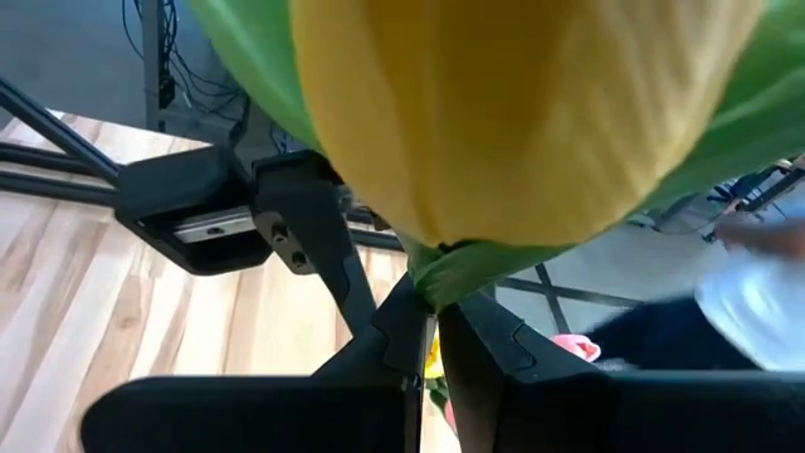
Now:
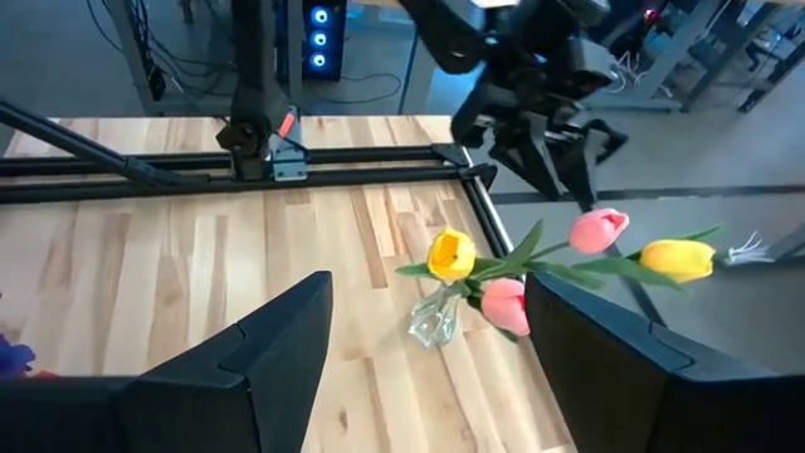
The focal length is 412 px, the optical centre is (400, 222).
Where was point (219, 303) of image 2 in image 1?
[175, 337]
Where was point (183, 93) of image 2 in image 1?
[189, 108]
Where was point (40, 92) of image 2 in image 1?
[47, 74]
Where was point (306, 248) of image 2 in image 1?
[277, 297]
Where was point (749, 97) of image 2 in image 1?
[713, 229]
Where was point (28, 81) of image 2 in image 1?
[38, 60]
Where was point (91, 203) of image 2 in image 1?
[70, 204]
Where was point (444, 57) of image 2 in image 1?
moved
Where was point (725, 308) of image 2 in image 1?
hidden
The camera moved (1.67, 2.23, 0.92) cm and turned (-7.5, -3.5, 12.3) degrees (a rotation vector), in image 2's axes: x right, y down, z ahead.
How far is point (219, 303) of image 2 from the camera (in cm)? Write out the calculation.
Same point in image 1: (175, 337)
Lens distortion: small
Without the rotation = (175, 337) rotated by (7.5, 3.5, -12.3) degrees = (235, 318)
Shift in x = 235 - 219 = 16 px
Pixels from centre = 235 - 400 = -165 px
Depth = (focal length · move right - pixels from centre · move ahead) / shift = (412 · 1.67 - (-165) · 0.92) / 16 = (688.04 - (-151.8)) / 16 = 839.84 / 16 = 52.5 cm
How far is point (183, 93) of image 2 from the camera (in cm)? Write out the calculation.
Same point in image 1: (189, 108)
Lens distortion: small
Without the rotation = (189, 108) rotated by (7.5, 3.5, -12.3) degrees = (187, 99)
Shift in y = 99 - 93 = 6 px, too small to triangulate
Depth ≈ 168.0 cm
